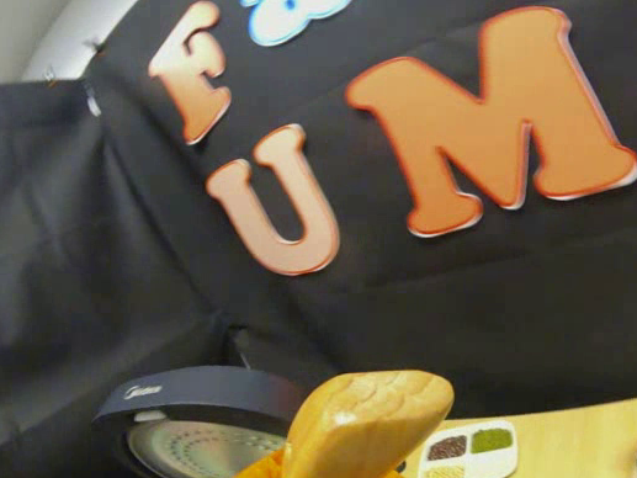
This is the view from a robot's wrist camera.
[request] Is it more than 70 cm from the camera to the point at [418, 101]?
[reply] no
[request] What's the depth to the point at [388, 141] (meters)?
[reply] 0.56 m
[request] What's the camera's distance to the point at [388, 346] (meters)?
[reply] 0.68 m
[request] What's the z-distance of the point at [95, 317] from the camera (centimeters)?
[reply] 83 cm
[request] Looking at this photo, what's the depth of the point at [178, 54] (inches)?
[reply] 29 in
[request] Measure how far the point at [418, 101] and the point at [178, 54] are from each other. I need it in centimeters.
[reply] 54 cm
